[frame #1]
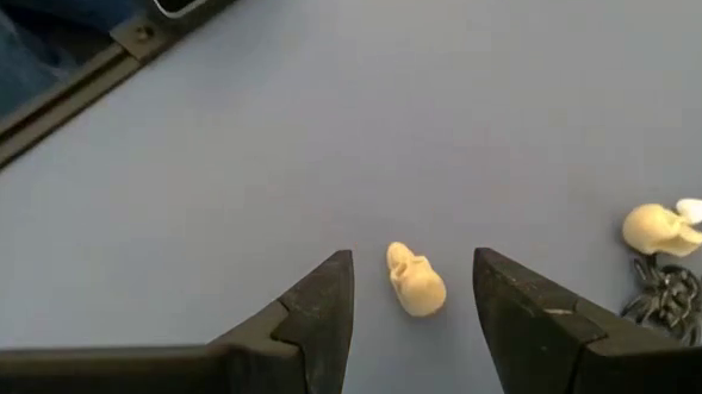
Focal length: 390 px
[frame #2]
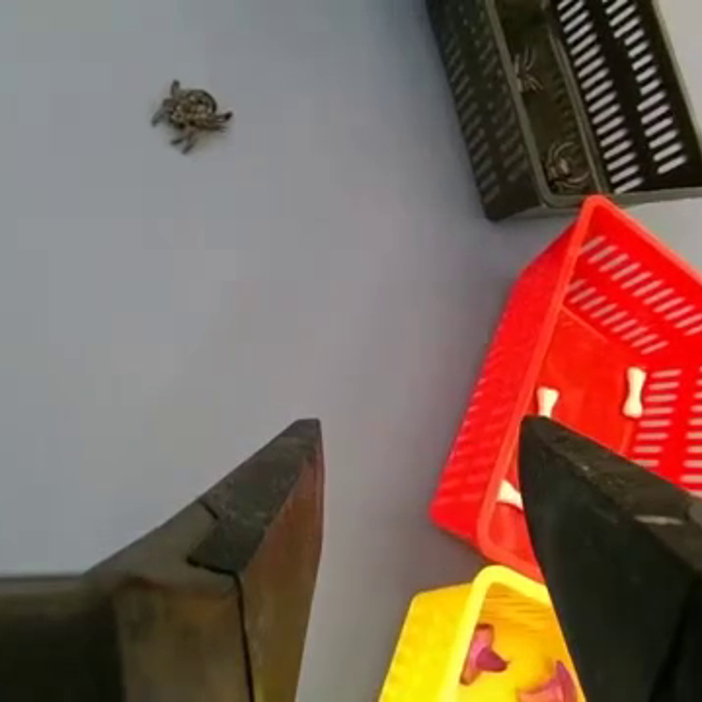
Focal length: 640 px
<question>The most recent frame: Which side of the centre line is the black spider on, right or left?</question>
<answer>left</answer>
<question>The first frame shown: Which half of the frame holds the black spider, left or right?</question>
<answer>right</answer>
